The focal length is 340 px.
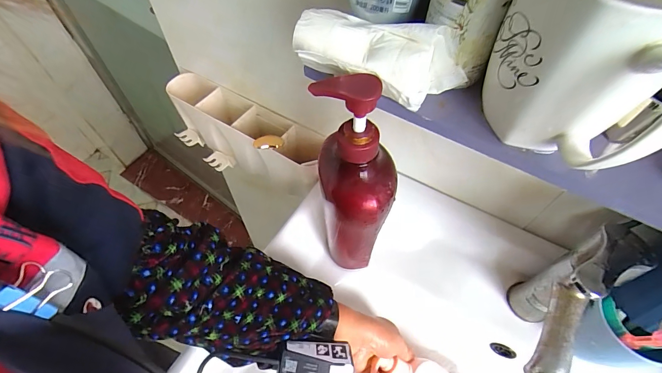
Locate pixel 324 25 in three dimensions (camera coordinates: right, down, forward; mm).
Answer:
(-5, -119, 250)

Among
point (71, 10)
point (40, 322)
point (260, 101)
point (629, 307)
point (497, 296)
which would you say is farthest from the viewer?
point (71, 10)

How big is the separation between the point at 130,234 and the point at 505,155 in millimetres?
280

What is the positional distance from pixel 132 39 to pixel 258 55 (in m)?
0.826

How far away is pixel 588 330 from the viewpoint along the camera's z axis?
338 mm

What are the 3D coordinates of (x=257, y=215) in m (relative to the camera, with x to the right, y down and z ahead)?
(-0.197, 0.078, 0.896)

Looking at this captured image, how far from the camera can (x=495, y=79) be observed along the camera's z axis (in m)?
0.220

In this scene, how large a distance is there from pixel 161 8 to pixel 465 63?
462 millimetres

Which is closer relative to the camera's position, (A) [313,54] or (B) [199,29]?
(A) [313,54]

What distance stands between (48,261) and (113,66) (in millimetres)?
1272

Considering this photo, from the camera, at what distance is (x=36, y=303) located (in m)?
0.147

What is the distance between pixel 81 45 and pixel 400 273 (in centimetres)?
133.7

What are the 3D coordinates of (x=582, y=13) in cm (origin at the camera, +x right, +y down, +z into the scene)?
(11.2, -7.7, 15.2)

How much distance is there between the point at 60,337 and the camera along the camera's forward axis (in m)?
0.156

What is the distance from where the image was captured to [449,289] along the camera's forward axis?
0.450 meters

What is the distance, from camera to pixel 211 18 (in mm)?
455

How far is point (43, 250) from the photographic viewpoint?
0.158 m

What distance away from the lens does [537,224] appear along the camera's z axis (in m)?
0.396

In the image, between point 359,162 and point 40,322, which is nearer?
point 40,322

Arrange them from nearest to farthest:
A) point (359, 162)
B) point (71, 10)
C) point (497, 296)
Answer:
1. point (359, 162)
2. point (497, 296)
3. point (71, 10)

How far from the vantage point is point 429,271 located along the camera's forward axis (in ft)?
1.500

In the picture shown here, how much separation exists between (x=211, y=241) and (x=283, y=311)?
0.097 m

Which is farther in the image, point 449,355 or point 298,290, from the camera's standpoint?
point 449,355
